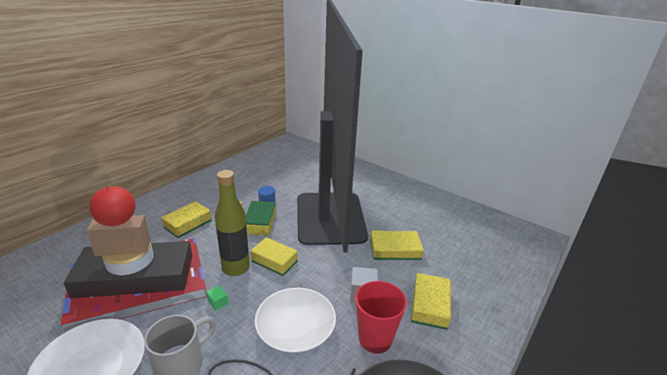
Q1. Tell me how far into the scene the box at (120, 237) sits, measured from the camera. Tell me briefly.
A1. Its depth is about 73.3 centimetres.

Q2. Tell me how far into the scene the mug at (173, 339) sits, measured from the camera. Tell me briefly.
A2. Its depth is about 69.0 centimetres.

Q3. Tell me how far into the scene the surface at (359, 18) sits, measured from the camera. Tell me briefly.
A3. Its depth is about 114.1 centimetres.

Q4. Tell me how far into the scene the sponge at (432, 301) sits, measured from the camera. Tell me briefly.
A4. Its depth is about 77.0 centimetres.

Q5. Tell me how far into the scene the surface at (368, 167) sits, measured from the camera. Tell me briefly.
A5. Its depth is about 129.5 centimetres.

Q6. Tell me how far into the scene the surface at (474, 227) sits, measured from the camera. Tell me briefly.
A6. Its depth is about 103.8 centimetres.

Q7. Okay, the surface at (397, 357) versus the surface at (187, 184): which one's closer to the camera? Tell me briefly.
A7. The surface at (397, 357) is in front.

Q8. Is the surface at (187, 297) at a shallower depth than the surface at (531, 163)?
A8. Yep.

